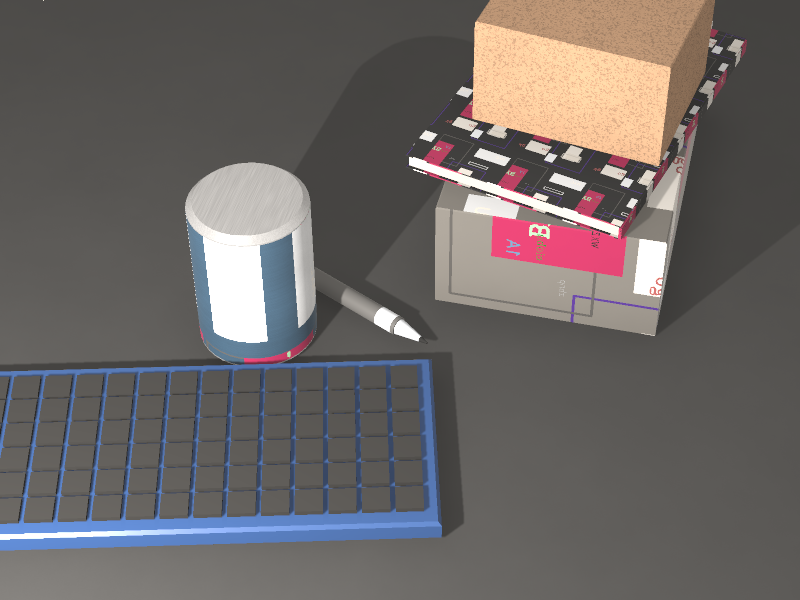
Taking depth into account, what's the distance between the can near (252, 263) and the marker near (364, 306)?
0.112 m

At what distance from the camera does the marker near (364, 306) appear?
1.117 m

Out of the can near (252, 263) and the surface at (204, 161), which is closer in?
The can near (252, 263)

Between the surface at (503, 113) and the surface at (330, 65), how far is it?
0.244 m

How far is it from the keyboard near (218, 455) over to the box near (592, 70)?
0.320 m

Find the distance between the keyboard near (218, 455) and the camera.
1.021 m

